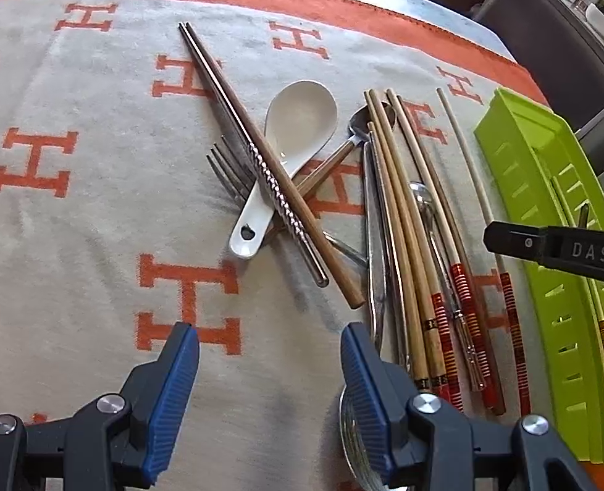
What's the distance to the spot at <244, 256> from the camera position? 6.6 inches
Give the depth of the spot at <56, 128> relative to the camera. 6.9 inches
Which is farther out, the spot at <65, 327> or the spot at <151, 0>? the spot at <151, 0>
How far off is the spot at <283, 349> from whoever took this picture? 6.6 inches
